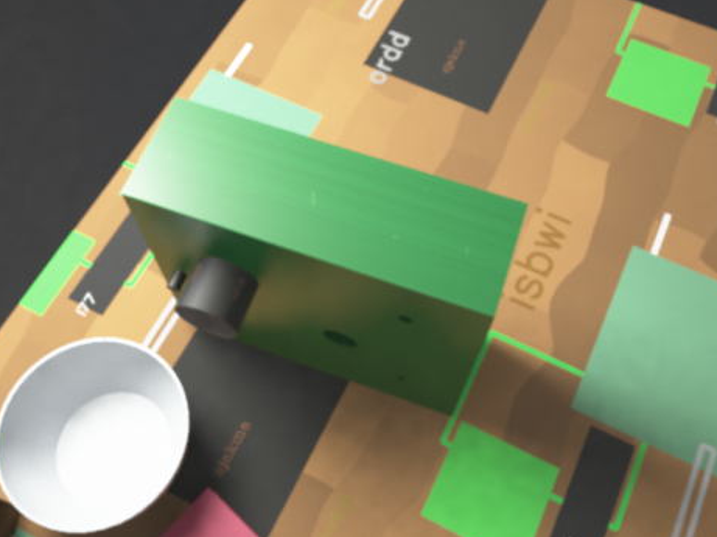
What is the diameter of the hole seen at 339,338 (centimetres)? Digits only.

2

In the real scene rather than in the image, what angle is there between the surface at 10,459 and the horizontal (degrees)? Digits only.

76

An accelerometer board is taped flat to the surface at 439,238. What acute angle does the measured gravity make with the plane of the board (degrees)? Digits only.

90

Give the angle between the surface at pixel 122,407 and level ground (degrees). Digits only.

0

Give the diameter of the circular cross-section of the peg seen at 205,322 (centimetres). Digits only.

4

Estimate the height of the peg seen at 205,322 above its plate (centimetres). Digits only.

3

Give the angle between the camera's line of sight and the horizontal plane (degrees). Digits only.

66

